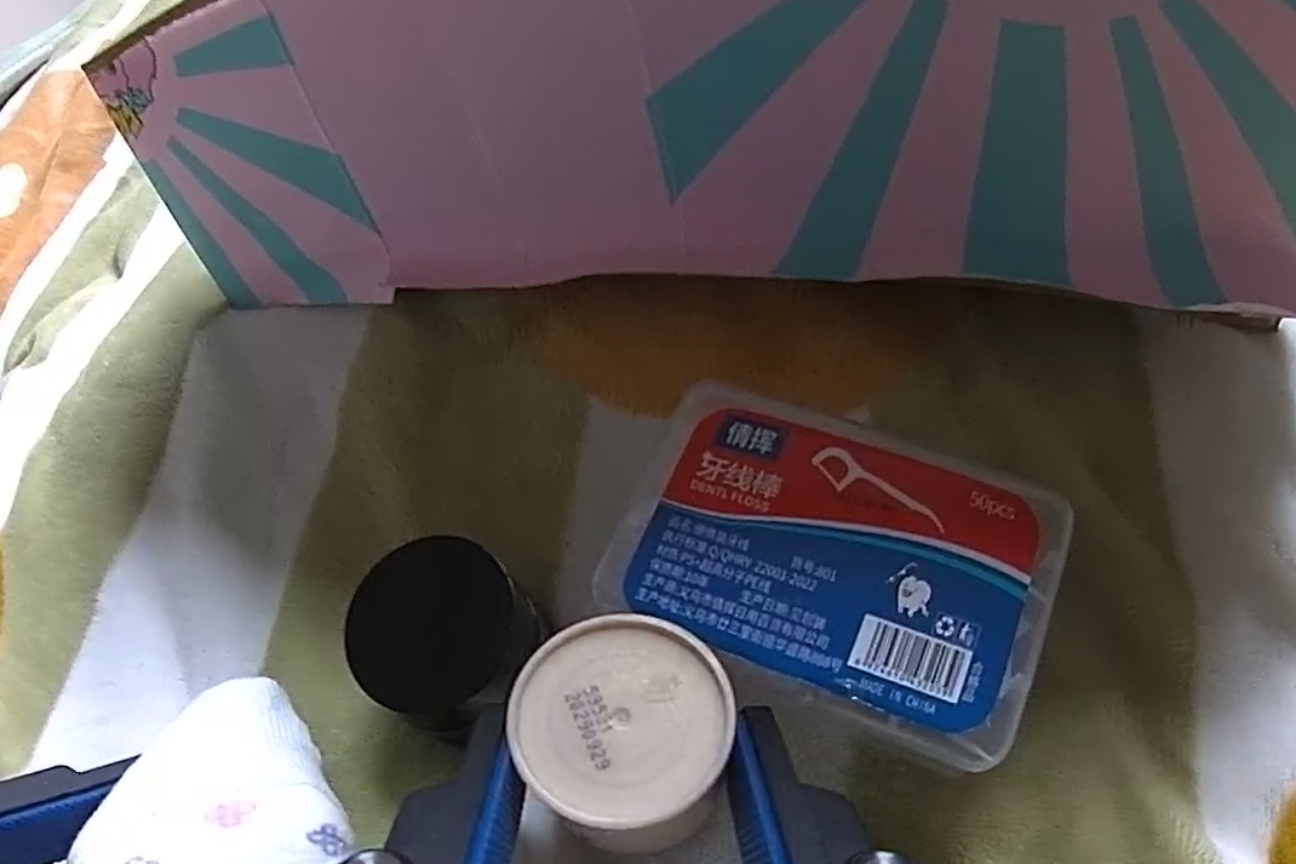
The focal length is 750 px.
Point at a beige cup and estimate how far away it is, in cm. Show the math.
Location: (619, 722)
Edges: (583, 835), (655, 619)
Span in the image = √((655 - 583)² + (835 - 619)²) = 228 px
Actual span ≈ 3.2 cm
Distance from the camera = focal length × actual span / span in the image = 750 × 3.2 / 228 = 10.5 cm
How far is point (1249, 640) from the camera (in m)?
0.096
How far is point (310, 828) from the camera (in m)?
0.099
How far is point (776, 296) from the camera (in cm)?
15.6
